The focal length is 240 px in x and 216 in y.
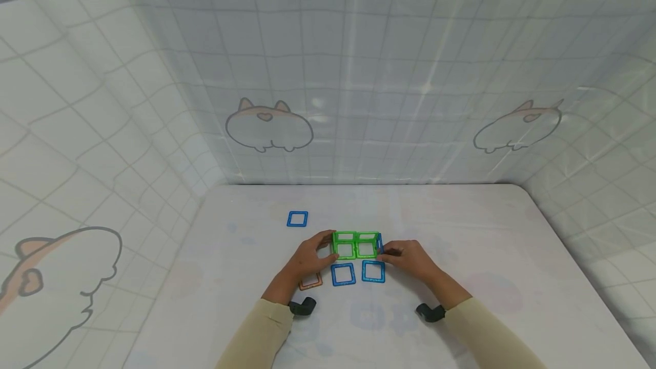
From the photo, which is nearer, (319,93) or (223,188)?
(319,93)

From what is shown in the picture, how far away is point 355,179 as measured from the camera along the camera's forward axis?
74.9cm

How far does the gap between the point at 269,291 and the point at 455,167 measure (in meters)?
0.612

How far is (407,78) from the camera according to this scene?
1.515 ft

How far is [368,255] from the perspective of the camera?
60.3cm

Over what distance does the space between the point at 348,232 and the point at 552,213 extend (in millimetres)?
572

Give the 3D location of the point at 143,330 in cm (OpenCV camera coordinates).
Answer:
(-41.6, 34.6, 51.1)

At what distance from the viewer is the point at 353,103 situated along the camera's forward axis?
1.677 feet

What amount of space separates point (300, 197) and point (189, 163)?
0.317 meters

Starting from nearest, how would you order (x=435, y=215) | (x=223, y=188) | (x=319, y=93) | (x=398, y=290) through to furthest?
(x=319, y=93)
(x=398, y=290)
(x=435, y=215)
(x=223, y=188)

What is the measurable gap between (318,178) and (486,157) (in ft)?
1.604

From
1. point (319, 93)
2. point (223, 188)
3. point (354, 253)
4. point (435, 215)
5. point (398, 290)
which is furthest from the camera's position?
point (223, 188)

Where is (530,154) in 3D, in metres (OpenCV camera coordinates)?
(0.538, -0.093, 0.660)

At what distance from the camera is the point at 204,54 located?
0.433 m

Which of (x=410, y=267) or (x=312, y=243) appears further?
(x=312, y=243)

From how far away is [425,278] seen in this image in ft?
1.585

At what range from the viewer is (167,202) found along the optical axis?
561mm

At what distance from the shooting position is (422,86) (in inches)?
18.72

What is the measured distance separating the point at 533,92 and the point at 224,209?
2.728 ft

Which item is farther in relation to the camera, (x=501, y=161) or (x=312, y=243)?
(x=501, y=161)

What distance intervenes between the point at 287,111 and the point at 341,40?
0.624ft

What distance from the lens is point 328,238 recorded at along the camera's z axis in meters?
0.604

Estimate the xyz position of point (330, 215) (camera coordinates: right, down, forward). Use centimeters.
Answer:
(-2.0, 9.9, 68.8)
